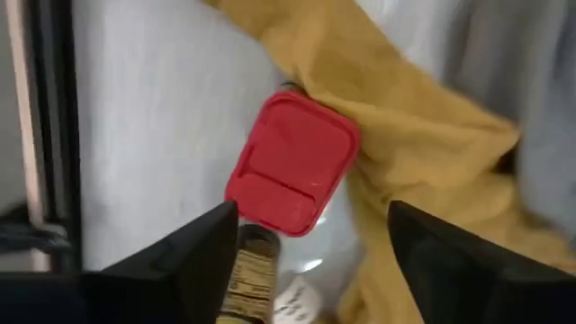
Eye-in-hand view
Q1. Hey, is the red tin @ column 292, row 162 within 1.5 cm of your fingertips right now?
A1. No.

